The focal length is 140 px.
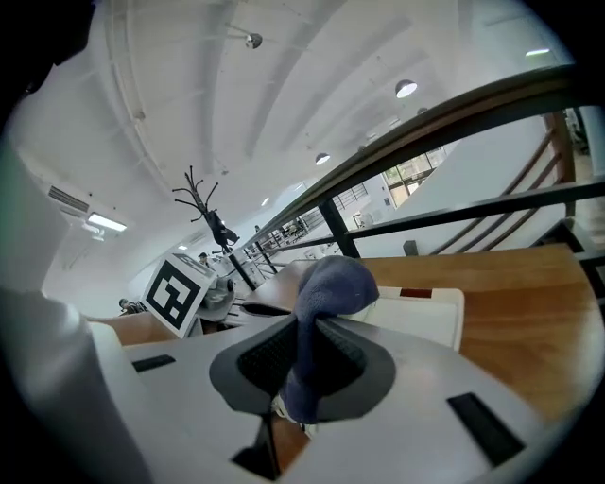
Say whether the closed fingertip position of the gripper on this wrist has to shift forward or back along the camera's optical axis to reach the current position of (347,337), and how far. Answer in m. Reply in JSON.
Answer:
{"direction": "back", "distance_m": 0.039}

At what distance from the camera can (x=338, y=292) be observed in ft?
0.335

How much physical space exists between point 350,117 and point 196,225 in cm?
697.7

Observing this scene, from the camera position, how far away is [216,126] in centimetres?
260.7

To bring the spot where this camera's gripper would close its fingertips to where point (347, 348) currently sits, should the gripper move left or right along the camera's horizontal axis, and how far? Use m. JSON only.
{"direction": "right", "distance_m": 0.030}

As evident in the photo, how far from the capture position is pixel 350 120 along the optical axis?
453.0cm

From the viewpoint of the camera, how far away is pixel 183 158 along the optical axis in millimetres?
2790

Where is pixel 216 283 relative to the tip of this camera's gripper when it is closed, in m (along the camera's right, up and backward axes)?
(-0.105, 0.003, -0.059)

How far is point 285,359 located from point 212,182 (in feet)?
18.071

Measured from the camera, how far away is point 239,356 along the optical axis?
0.051 meters

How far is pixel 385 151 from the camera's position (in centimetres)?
26.4

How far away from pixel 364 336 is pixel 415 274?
0.283m

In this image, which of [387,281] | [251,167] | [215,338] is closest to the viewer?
[215,338]

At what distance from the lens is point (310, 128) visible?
4.424 metres

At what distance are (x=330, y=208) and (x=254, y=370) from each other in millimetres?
556

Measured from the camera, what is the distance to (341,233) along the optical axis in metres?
0.587

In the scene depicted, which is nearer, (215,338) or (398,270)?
(215,338)

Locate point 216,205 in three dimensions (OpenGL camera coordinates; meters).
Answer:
(-3.047, 1.380, -4.486)

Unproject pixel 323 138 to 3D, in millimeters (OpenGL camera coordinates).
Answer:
(858, 4546, -5252)

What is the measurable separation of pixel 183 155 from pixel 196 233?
8.347 feet

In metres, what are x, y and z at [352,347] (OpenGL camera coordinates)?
(0.025, -0.053, -0.062)

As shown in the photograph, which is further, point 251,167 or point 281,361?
point 251,167

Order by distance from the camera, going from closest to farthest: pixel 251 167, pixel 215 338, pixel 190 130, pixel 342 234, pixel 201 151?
pixel 215 338
pixel 342 234
pixel 190 130
pixel 201 151
pixel 251 167

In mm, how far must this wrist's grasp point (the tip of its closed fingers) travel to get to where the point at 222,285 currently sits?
117

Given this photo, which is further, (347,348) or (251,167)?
(251,167)

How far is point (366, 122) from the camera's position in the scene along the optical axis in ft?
15.605

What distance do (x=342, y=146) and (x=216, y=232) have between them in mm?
7248
